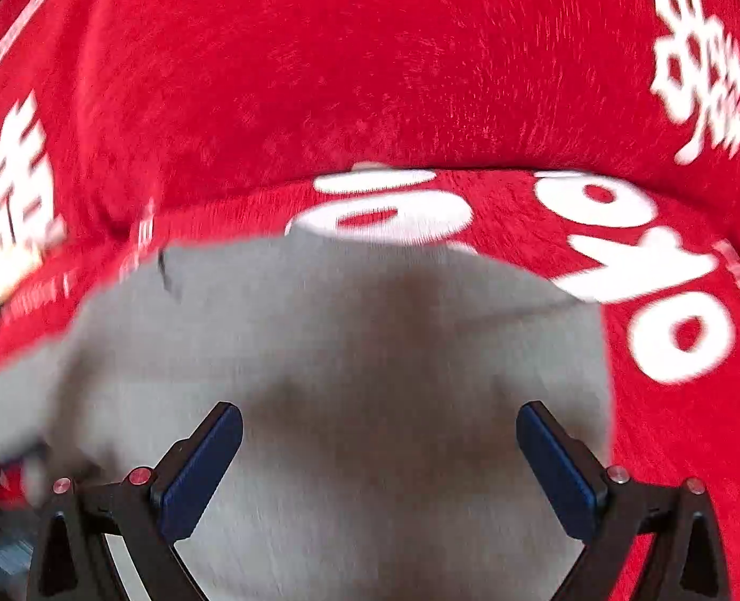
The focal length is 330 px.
Can you tell me whether the spot at <263, 55> or the spot at <215, 451> is closer to the camera?
[A] the spot at <263, 55>
[B] the spot at <215, 451>
=> B
Work out how far the spot at <444, 496> is from the camera's viewpoint.
[A] 0.123 m
[B] 0.248 m
=> A
How far off is the spot at <400, 129> from whoever took this picture?
[A] 1.084 m
[B] 0.205 m
[C] 0.357 m
[D] 0.622 m
=> B
If you measured straight from the spot at <400, 129> to the spot at <215, 451> with a ruler, what would you get?
[A] 0.371 m
[B] 0.214 m
=> B
Where along the depth axis is the spot at <574, 525>, counting from the camera?
[A] 0.126 m
[B] 0.058 m
[C] 0.596 m
[D] 0.274 m
=> B
